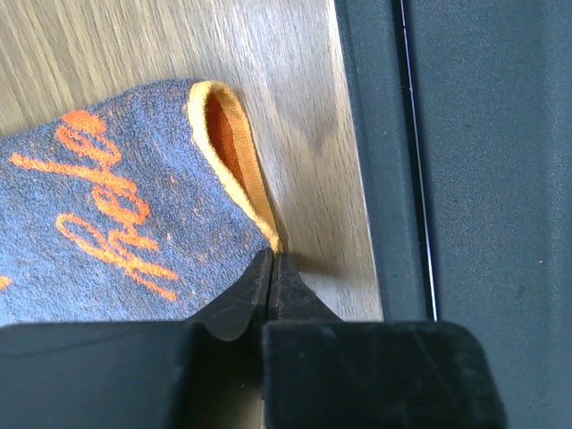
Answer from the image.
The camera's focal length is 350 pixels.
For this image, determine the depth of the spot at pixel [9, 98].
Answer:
0.155 metres
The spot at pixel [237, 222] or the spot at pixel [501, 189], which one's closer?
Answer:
The spot at pixel [501, 189]
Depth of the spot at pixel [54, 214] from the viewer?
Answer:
0.163 metres
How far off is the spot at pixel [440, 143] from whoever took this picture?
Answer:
0.123 metres
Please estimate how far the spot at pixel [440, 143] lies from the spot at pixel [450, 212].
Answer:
0.026 metres
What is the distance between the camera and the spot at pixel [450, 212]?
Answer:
0.130 metres
